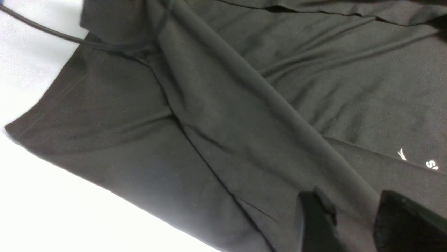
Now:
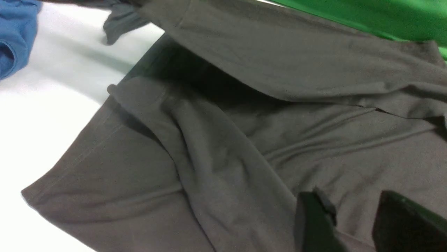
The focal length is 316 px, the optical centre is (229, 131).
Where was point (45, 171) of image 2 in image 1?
[29, 108]
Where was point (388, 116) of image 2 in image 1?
[386, 25]
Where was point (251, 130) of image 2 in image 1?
[242, 50]
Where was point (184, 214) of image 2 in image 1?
[176, 137]
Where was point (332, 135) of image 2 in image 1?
[328, 48]
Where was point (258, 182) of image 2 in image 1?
[252, 100]
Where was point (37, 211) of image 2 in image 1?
[22, 146]
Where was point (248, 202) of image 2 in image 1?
[242, 120]
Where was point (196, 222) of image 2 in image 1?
[188, 143]
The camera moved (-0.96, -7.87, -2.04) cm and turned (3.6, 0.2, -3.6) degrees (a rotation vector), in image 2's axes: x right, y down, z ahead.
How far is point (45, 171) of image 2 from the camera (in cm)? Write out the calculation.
Same point in image 1: (29, 108)
Lens distortion: small
Corrected for the turn = (29, 108) rotated by (-3.6, -0.2, 3.6) degrees = (29, 115)
Disparity in y = 115 - 171 = -56 px
Pixels from centre = 115 - 131 = -16 px
Depth = (focal length * move down - pixels from centre * move ahead) / disparity = (316 * (-7.87) - (-16) * (-2.04)) / (-56) = (-2486.92 - 32.64) / (-56) = -2519.56 / (-56) = 45.0 cm
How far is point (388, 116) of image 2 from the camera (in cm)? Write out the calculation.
Same point in image 1: (386, 25)
Lens distortion: small
Corrected for the turn = (386, 25) rotated by (-3.6, -0.2, 3.6) degrees = (387, 57)
Disparity in y = 57 - 116 = -59 px
Pixels from centre = 57 - 131 = -74 px
Depth = (focal length * move down - pixels from centre * move ahead) / disparity = (316 * (-7.87) - (-74) * (-2.04)) / (-59) = (-2486.92 - 150.96) / (-59) = -2637.88 / (-59) = 44.7 cm
